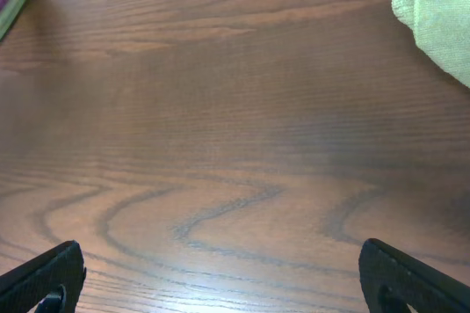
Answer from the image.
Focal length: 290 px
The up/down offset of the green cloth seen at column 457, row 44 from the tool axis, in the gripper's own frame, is 0.059 m up.
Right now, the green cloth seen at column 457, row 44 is 0.264 m from the gripper tips.
